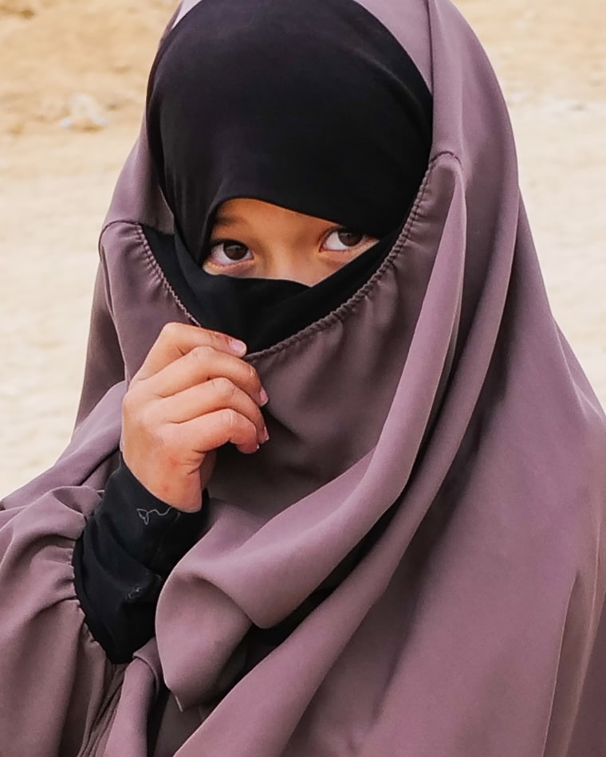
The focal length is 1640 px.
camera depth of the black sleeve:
31 inches
